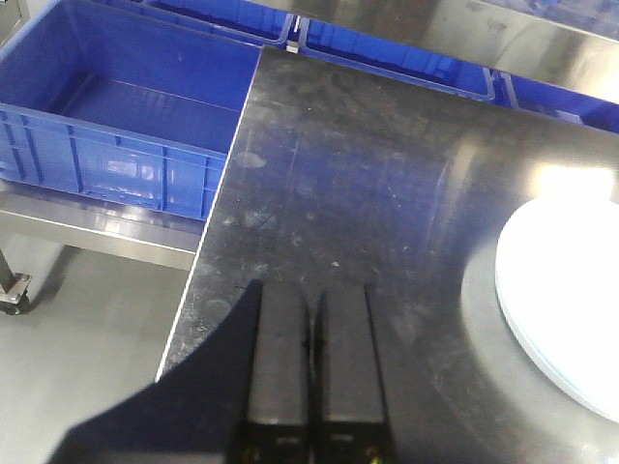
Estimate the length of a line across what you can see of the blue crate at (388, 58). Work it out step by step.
True size ≈ 41.9 cm
Edge pixels: (300, 34), (494, 87)
Size in the image = √((494 − 300)² + (87 − 34)²) = 201 px
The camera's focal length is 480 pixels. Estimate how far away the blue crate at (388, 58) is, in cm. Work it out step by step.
Depth = focal length × true size ÷ size in the image = 480 × 41.9 ÷ 201 = 100.1 cm
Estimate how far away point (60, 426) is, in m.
0.933
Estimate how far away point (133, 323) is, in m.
1.116
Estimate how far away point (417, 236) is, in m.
0.372
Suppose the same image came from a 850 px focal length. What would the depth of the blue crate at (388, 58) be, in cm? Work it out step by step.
Depth = focal length × true size ÷ size in the image = 850 × 41.9 ÷ 201 = 177.2 cm
